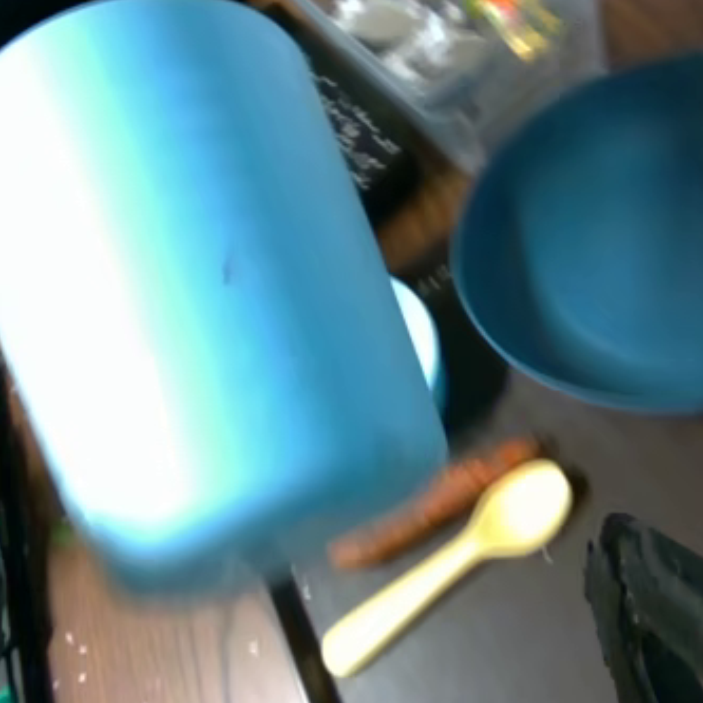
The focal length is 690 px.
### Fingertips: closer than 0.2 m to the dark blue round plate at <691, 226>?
no

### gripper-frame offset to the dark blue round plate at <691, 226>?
right by 0.217 m, down by 0.031 m and forward by 0.284 m

